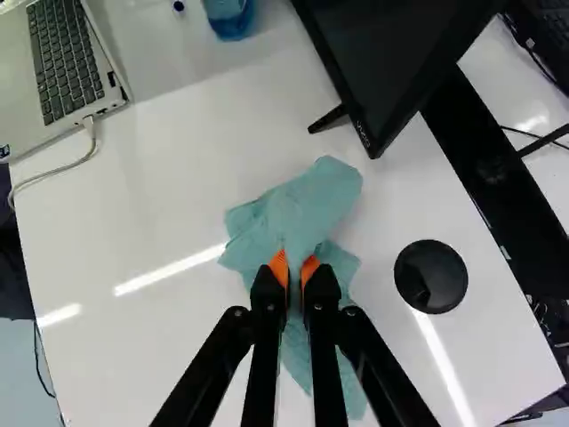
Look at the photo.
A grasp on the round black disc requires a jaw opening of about 0.091 metres.
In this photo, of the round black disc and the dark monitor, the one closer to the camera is the dark monitor.
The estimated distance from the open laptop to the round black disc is 0.609 metres.
